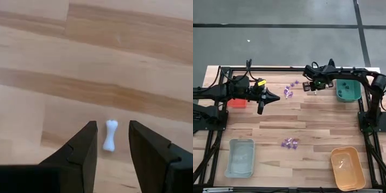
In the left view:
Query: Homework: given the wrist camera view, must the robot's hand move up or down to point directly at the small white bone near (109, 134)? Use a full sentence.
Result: To point right at the small white bone near (109, 134), the image-frame shift for the gripper is down.
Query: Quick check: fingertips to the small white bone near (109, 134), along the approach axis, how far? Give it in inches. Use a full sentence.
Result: Depth-wise, along the approach, the small white bone near (109, 134) lies in front of the fingers by 1.0 inches.
